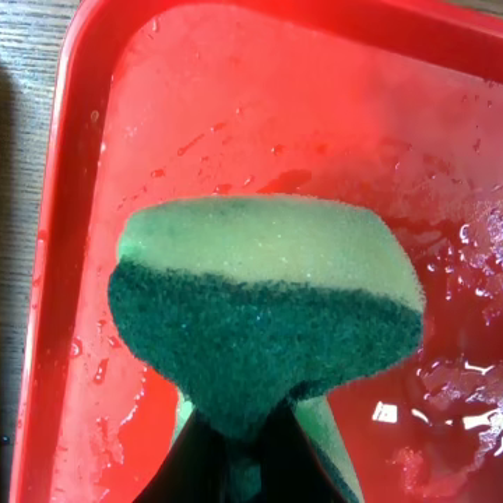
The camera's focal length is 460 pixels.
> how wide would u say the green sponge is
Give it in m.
0.051 m
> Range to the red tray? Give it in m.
0.161 m
